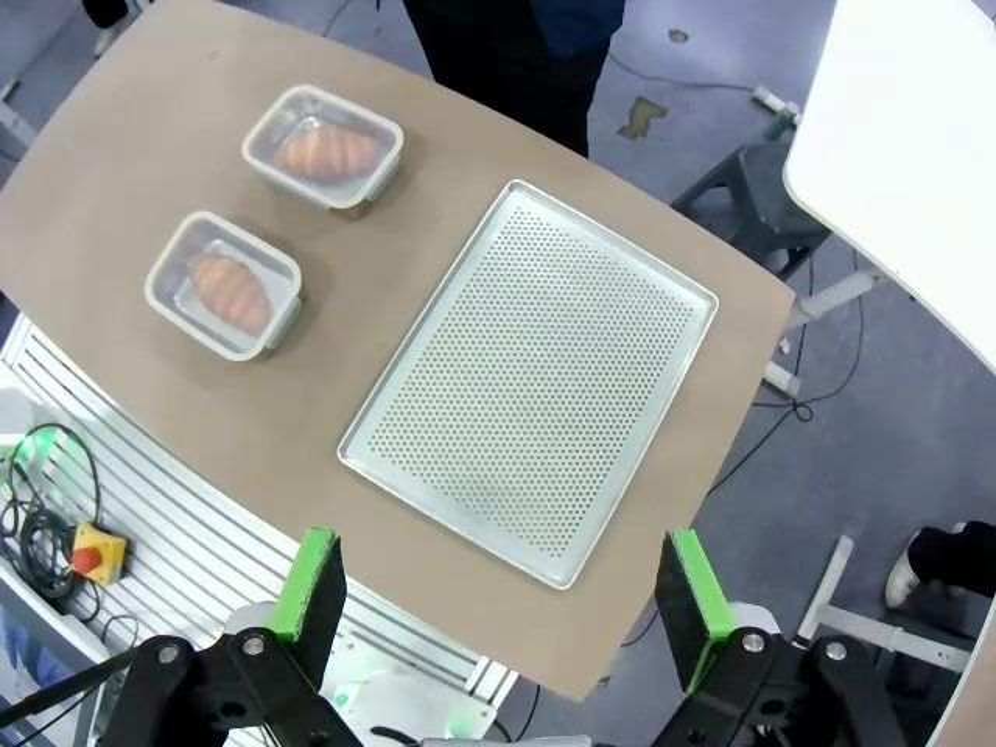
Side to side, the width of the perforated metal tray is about 309 millimetres.
